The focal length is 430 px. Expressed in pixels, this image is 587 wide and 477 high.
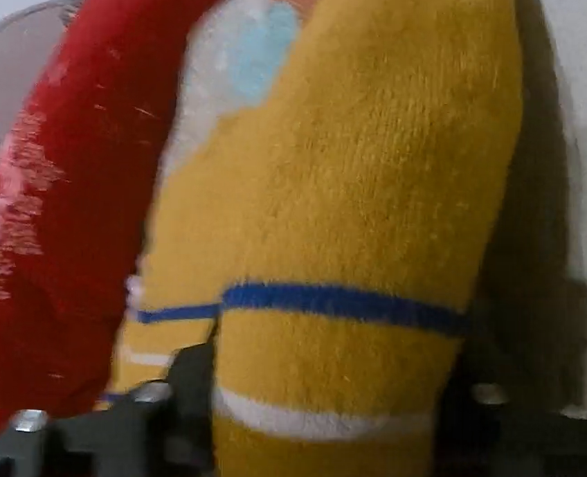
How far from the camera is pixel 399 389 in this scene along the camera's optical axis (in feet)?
0.229

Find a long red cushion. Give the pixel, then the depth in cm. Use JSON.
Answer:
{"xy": [61, 208], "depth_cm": 41.2}

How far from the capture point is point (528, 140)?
0.110 metres

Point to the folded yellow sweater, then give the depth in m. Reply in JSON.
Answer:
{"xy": [345, 194], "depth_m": 0.075}

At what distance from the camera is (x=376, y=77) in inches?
3.14

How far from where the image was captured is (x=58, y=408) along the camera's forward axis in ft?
1.452

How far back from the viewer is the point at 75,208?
41.9cm

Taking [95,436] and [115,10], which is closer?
[95,436]

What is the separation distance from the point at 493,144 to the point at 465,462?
64 millimetres

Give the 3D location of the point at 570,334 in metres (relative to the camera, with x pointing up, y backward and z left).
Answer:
(-0.026, -0.088, -0.068)

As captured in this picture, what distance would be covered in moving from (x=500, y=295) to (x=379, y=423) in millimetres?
60

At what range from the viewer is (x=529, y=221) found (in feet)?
0.346

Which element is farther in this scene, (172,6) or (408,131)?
(172,6)

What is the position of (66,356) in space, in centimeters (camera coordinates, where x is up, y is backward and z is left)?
(-14.7, -45.1, 27.4)

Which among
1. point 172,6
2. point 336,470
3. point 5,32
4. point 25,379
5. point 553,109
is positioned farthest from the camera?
point 5,32

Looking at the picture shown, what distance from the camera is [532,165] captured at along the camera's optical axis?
108mm

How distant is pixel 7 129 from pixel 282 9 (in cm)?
128.9

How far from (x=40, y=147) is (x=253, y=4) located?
0.279 metres

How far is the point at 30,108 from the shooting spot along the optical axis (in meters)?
0.432
